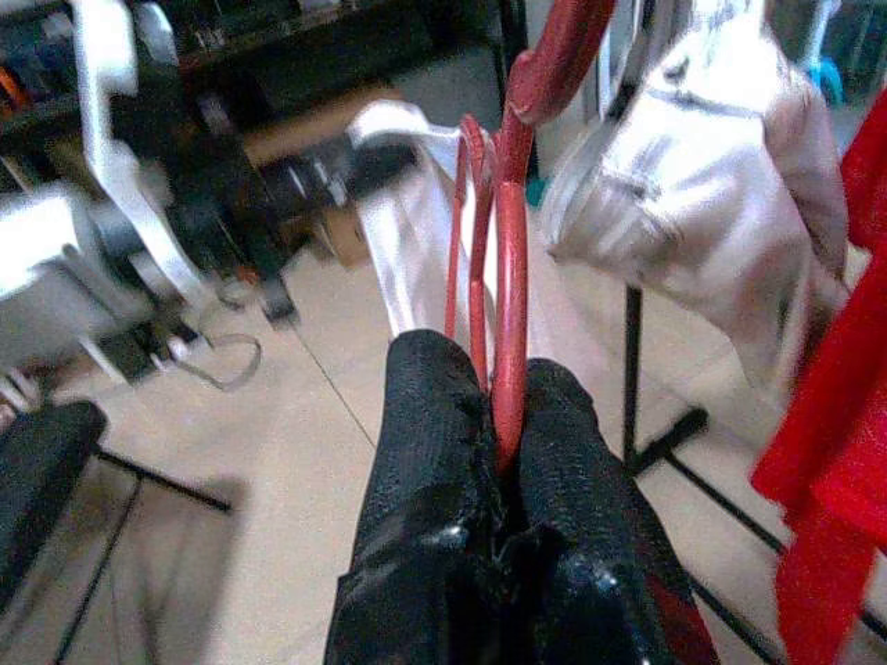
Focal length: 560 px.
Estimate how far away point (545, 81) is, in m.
0.065
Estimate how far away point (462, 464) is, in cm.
6.2
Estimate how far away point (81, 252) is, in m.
0.196
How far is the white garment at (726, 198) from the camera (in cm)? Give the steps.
Actual size ≈ 20.7 cm
Endpoints: (665, 293), (805, 79)
Size in the image = √((805 - 665)² + (293 - 79)²) = 256 px
Distance from the camera = focal length × actual size / size in the image = 560 × 20.7 / 256 = 45.3 cm
